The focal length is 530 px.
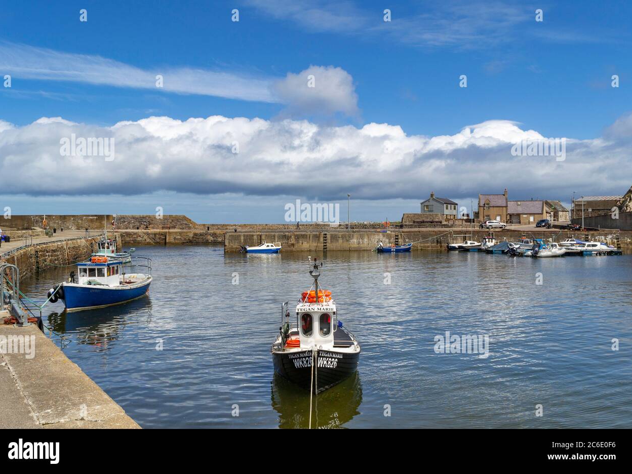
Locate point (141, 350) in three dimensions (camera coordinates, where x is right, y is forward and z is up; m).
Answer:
(-7.18, 21.74, -4.66)

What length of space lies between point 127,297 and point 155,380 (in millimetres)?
15844

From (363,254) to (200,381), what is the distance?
61.6 meters

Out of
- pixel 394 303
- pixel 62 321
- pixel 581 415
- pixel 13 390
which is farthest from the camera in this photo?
pixel 394 303

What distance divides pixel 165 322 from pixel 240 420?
14341 mm

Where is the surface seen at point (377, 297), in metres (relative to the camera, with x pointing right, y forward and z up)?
(4.07, 35.38, -4.04)

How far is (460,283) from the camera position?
43.6 meters

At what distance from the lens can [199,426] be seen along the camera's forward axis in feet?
45.8

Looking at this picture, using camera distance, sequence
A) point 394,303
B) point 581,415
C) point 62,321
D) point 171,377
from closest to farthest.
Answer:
point 581,415, point 171,377, point 62,321, point 394,303

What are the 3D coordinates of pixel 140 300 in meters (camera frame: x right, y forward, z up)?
(-11.39, 34.32, -4.10)

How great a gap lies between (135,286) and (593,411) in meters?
26.1

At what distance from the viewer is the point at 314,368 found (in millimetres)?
15718

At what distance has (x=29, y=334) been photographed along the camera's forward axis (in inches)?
655

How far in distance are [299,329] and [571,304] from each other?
2315 cm

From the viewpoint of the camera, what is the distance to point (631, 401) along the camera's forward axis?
1569cm

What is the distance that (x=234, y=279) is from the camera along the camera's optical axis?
45.9m

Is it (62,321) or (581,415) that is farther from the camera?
(62,321)

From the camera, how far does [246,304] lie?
1292 inches

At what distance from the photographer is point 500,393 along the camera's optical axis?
16481 millimetres

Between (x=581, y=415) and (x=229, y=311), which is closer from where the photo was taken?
(x=581, y=415)

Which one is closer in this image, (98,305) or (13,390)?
(13,390)

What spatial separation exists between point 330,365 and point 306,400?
126 centimetres
